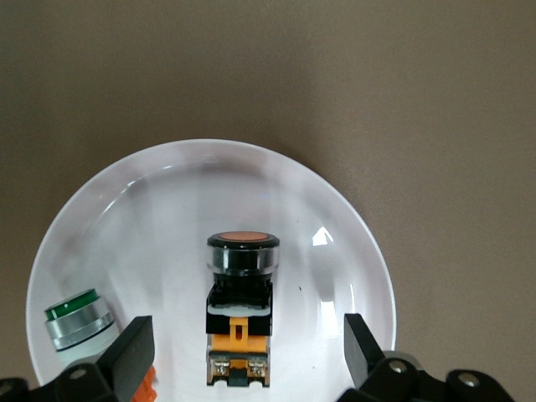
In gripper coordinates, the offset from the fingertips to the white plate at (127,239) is 0.066 meters left, 0.039 meters up and 0.015 meters forward.
